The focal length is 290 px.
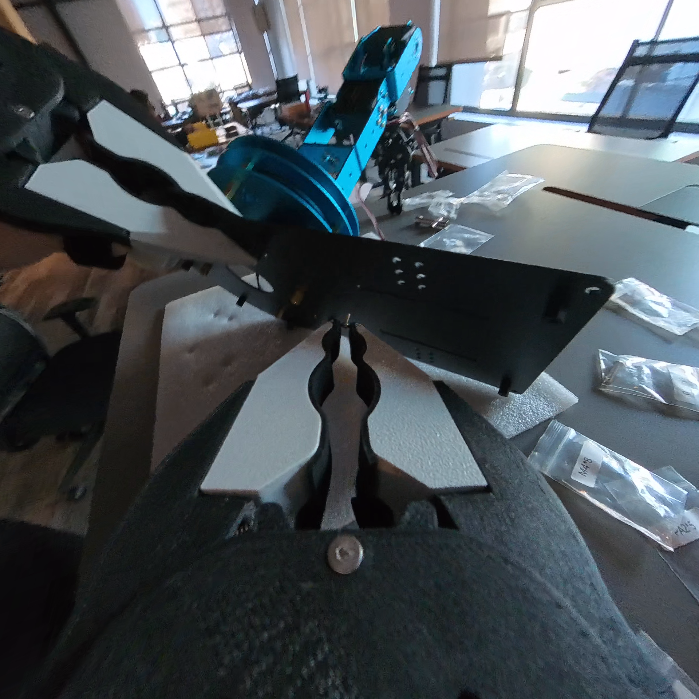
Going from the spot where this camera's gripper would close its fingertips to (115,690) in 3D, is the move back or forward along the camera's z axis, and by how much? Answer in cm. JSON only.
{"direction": "back", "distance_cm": 11.6}

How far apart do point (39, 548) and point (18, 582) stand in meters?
0.030

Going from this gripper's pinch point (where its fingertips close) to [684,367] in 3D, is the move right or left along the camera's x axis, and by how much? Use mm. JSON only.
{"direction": "right", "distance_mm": 226}

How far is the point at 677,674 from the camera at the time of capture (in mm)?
112

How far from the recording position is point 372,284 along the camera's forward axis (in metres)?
0.151

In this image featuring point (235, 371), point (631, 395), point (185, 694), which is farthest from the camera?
point (235, 371)

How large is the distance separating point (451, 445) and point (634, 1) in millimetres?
4220

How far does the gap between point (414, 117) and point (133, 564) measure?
292.4 cm

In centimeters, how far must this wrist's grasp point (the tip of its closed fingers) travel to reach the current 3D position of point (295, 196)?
9.4

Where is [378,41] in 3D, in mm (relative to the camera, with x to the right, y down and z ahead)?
(28, -303, 289)

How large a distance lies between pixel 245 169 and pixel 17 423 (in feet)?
4.879

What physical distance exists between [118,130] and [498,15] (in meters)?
4.857

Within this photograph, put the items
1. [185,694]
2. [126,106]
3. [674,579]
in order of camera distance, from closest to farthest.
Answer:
1. [185,694]
2. [674,579]
3. [126,106]

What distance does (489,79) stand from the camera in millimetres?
3565

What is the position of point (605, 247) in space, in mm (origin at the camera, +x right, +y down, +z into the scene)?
(266, -106, 304)

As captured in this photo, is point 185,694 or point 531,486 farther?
point 531,486

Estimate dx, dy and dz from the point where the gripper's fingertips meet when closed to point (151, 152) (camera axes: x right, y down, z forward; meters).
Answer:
(-0.103, -0.092, 0.003)

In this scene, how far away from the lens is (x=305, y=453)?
7.2 centimetres

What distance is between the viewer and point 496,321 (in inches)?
5.25

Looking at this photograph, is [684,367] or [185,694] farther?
[684,367]

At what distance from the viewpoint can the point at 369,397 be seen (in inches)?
4.20

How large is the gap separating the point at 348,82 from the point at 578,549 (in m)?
0.372

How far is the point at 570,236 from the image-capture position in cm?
32.9

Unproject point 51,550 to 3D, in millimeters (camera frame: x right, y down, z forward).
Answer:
(-198, 134, 195)

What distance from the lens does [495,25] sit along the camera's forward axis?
318.6cm

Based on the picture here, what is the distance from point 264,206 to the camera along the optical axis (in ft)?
0.673
